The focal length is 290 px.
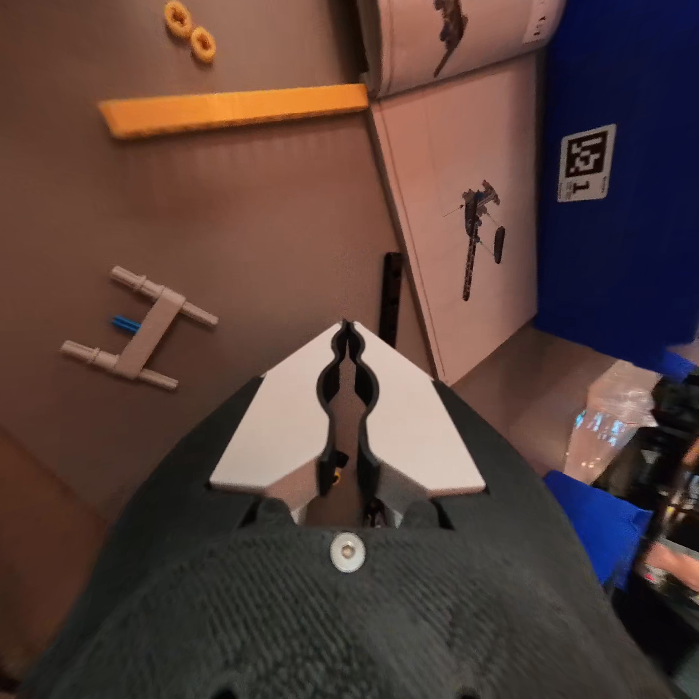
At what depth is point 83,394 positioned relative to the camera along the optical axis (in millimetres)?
115

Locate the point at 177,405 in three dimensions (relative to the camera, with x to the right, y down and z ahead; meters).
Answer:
(-0.079, 0.026, 0.134)

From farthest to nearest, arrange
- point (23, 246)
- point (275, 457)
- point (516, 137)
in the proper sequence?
point (516, 137) > point (23, 246) > point (275, 457)

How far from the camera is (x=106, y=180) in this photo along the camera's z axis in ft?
0.331

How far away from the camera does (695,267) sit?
165 millimetres

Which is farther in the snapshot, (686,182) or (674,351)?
(674,351)

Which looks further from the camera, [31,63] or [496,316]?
[496,316]

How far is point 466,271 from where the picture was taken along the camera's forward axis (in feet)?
0.666

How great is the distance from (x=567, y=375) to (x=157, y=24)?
0.436 metres

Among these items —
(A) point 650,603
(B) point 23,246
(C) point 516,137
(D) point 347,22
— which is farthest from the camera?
(A) point 650,603

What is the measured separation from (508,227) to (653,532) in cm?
264.4

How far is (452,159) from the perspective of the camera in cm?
16.9

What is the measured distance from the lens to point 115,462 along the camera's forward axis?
0.419 feet

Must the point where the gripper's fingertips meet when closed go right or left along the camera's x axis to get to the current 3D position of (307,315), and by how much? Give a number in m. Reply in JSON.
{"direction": "left", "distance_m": 0.022}

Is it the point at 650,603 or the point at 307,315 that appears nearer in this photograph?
the point at 307,315

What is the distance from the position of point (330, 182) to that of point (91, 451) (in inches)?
6.22

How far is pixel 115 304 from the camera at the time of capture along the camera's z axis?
4.40 inches

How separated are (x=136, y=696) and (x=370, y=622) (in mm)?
30

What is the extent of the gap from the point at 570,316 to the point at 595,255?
0.053 metres

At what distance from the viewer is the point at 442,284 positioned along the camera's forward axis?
19.4 centimetres

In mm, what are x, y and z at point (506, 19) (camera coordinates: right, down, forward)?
(76, -159, 141)

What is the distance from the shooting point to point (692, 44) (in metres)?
0.135

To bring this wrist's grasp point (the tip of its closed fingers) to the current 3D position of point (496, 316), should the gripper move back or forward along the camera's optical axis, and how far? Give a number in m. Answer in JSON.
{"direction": "forward", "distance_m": 0.083}

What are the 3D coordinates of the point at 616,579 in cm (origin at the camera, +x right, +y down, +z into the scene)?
(34.7, 29.9, 38.2)

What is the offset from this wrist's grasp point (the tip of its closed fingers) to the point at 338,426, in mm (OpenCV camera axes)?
(-7, 64, 36)

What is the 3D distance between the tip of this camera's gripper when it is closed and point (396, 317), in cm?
4.1

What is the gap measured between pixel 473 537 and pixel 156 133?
0.150 m
